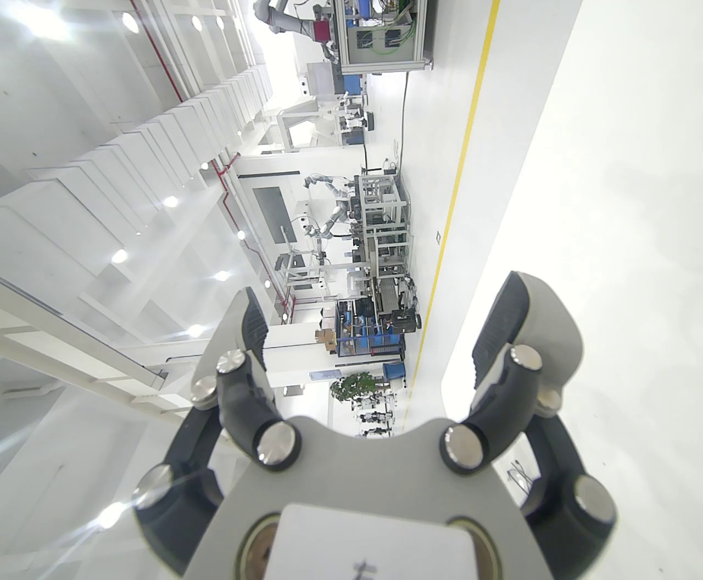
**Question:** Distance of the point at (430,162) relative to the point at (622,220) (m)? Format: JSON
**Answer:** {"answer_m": 2.94}

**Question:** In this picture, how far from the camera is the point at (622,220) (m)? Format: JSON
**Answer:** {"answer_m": 0.20}

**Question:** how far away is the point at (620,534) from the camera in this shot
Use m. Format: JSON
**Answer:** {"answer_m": 0.23}

